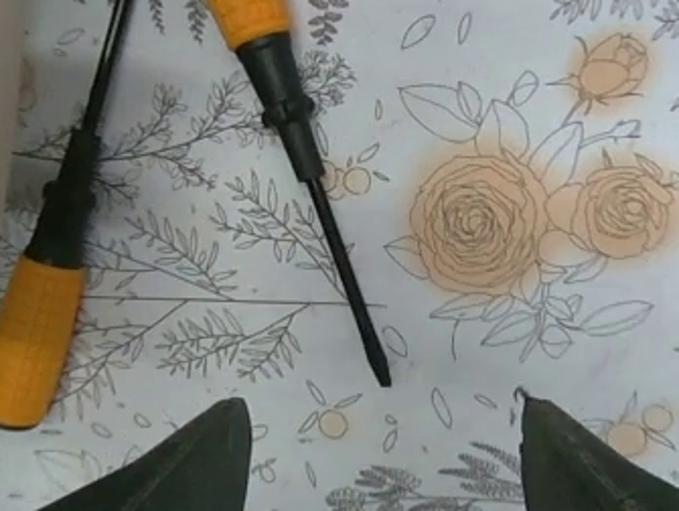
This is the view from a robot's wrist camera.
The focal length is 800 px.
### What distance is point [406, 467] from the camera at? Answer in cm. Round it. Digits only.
24

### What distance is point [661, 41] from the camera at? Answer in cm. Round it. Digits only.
22

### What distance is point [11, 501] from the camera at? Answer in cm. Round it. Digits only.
28

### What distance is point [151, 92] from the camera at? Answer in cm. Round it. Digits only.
25

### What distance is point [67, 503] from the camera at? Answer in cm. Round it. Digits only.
9

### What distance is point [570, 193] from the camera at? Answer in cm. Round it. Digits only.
23

